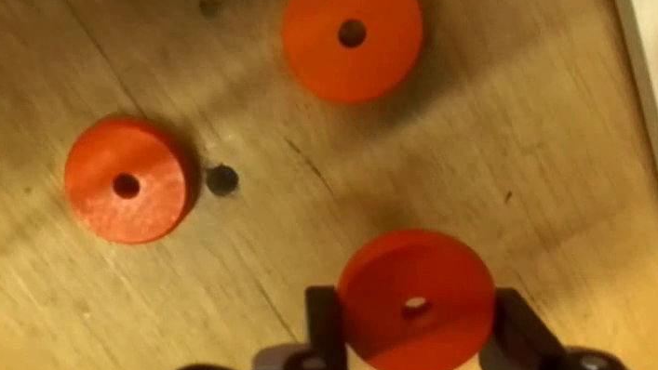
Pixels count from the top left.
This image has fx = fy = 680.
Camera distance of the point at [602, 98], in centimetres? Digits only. 19
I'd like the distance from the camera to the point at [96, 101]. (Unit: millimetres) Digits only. 194
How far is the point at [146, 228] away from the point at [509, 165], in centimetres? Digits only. 11
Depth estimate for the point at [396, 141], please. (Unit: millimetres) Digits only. 197
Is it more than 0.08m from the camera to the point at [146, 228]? Yes
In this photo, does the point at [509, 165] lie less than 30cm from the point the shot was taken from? Yes
